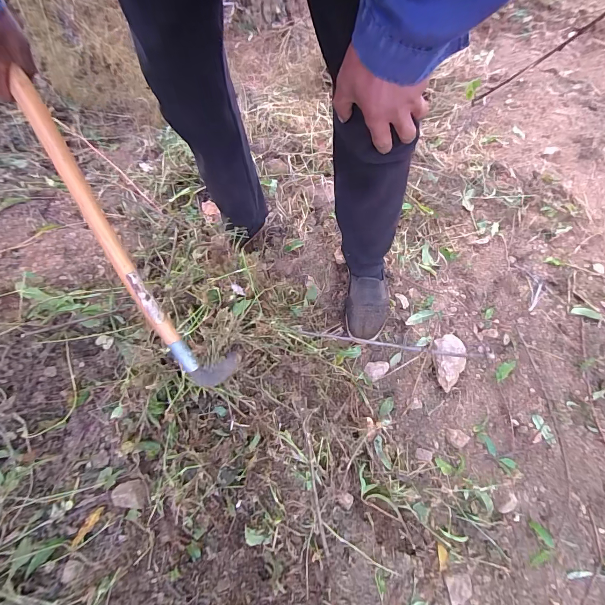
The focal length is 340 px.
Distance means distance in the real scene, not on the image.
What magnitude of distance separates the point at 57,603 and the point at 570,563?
2.908 ft

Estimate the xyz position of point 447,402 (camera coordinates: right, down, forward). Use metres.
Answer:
(0.310, 0.214, 0.732)

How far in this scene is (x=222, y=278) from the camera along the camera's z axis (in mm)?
675

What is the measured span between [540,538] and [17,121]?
1.744 metres

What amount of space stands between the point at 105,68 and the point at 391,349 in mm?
1508

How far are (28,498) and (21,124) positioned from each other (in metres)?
1.089

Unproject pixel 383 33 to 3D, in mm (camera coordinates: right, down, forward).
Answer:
(74, -245, 303)

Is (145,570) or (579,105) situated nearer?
(145,570)

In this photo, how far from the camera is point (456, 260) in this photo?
90.8cm

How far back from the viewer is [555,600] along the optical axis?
0.593 m

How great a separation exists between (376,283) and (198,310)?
38.4 cm

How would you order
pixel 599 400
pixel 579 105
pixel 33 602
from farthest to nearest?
pixel 579 105
pixel 599 400
pixel 33 602

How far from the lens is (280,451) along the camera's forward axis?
0.652m

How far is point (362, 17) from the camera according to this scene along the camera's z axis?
30.9 cm

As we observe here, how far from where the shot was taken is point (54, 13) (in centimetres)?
117.5

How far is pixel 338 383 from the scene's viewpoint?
0.750 m

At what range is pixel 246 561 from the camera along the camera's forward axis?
0.634 m

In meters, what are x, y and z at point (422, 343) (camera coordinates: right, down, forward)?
(0.262, 0.089, 0.743)

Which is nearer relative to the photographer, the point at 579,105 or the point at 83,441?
the point at 83,441

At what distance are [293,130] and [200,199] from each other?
0.352m

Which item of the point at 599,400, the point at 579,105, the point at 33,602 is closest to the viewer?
the point at 33,602

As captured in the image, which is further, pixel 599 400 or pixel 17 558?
pixel 599 400

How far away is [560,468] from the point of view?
26.28 inches
